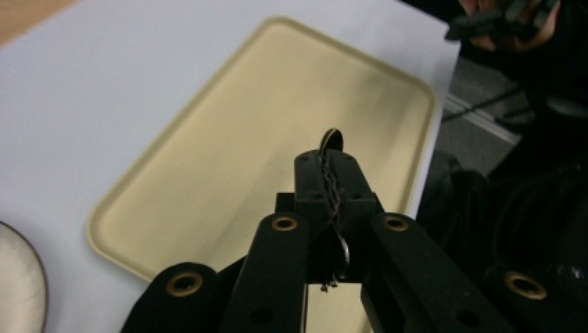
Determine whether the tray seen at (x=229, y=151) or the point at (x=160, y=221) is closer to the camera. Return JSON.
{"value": "point at (x=160, y=221)"}
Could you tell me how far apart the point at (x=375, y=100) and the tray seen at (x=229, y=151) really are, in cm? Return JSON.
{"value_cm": 20.8}
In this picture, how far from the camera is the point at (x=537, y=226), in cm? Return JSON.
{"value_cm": 29.2}
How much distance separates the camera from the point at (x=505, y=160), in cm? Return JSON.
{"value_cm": 52.3}
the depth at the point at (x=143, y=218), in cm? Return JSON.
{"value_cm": 27.6}
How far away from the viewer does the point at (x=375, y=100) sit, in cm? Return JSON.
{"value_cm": 40.5}
